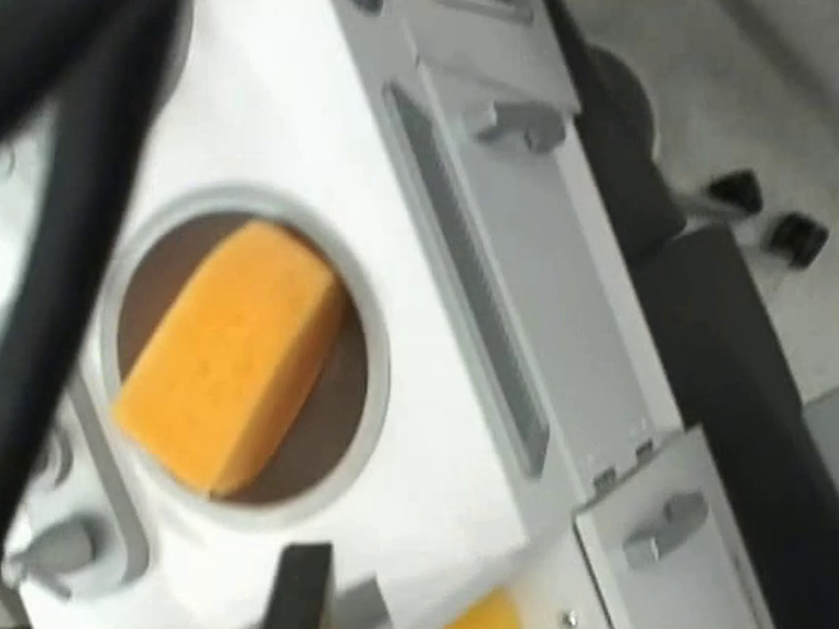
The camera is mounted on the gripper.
The z-distance from the camera to the sponge at 224,372 is 48.8 centimeters.
Lengthwise, the sponge at 224,372 comes in at around 11.9 centimeters.
The distance from the camera to the vertical grey handle at 663,537 is 61.4 centimeters.
The sponge at 224,372 is roughly 7.2 centimeters across.
